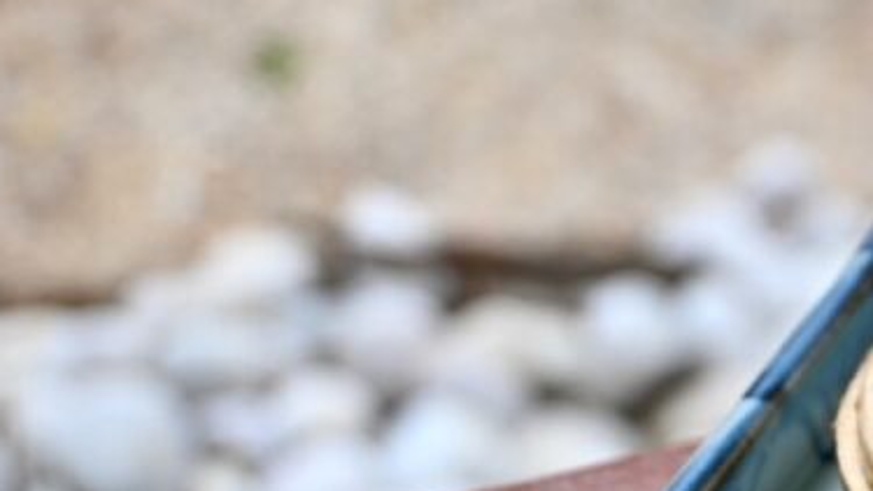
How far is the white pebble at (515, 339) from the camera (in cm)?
81.9
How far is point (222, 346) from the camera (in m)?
0.78
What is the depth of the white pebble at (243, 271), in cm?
84.3
